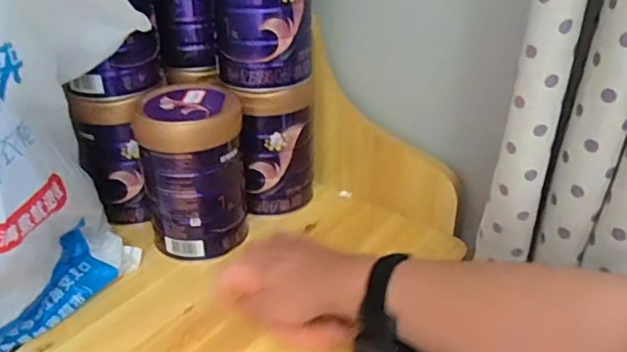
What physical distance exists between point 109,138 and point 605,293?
1.825 ft

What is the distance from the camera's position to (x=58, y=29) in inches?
20.01

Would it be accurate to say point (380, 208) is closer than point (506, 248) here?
No

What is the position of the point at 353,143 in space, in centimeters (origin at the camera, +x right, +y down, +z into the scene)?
(5.6, -4.8, 77.3)

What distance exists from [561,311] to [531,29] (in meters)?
0.220

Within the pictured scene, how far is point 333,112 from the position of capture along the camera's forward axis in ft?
2.554

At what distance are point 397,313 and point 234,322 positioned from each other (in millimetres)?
188

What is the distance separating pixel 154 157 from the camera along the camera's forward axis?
1.955ft

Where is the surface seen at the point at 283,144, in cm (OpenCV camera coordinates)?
(-4.0, -4.2, 69.5)

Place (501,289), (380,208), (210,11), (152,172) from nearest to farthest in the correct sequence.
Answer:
1. (501,289)
2. (152,172)
3. (210,11)
4. (380,208)

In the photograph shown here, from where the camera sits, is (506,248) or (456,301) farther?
(506,248)

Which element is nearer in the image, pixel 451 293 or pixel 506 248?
pixel 451 293

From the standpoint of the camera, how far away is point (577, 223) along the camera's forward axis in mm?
500

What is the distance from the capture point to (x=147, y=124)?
58.0 centimetres

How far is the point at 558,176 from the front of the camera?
1.652 ft

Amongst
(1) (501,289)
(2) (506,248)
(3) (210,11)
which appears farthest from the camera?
(3) (210,11)

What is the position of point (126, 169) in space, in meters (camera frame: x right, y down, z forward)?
(-0.247, -0.008, 0.683)

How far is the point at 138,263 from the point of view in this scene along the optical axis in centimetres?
64.8

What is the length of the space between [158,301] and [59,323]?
0.107 m

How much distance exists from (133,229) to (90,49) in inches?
10.56

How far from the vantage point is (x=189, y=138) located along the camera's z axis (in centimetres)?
57.2

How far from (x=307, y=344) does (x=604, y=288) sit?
0.267 meters

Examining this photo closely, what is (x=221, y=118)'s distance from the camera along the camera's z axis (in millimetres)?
595
